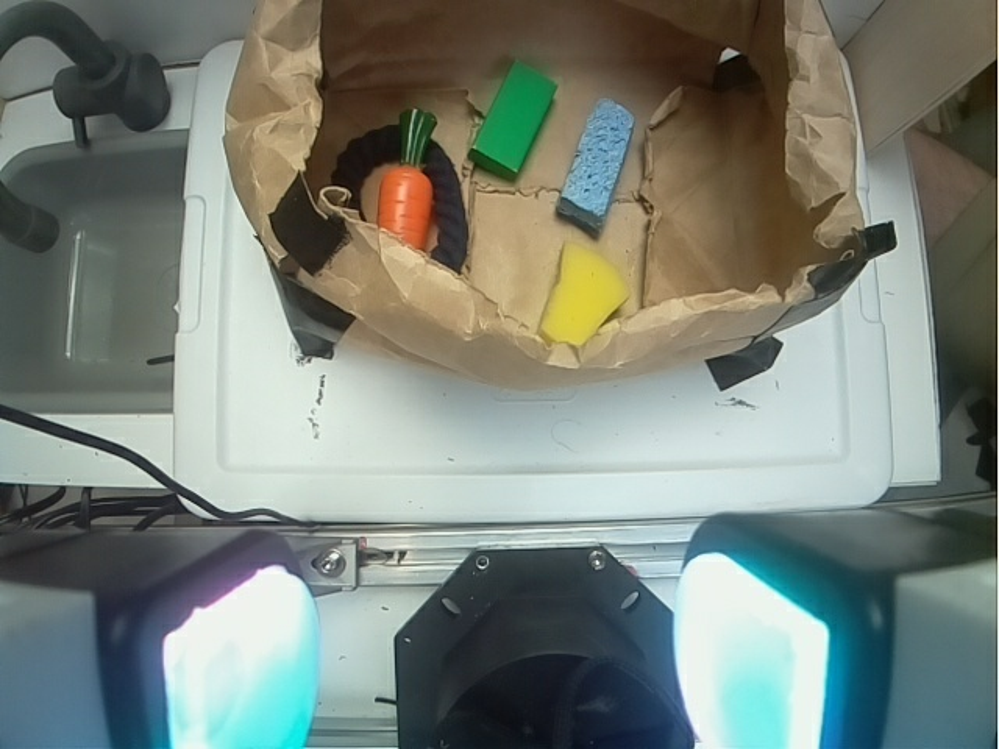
In this photo, with respect to the green block located at [515, 116], does the sink located at [94, 266] appear left or right?
left
The green block located at [515, 116] stays put; to reach it, must the bag located at [469, 336] move farther from the camera or closer to it?
farther
Which direction, right or left, would a robot push the sink located at [94, 266] to get it to the bag located at [469, 336]?
right
Given a maximum jaw aperture of 20 mm, is the green block located at [515, 116] narrow enough to be grasped between the jaws? Return a boolean.
False
i need to know: does the bag located at [469, 336] go farther from the camera or closer to the camera when it's moved to the sink located at [94, 266]?
farther
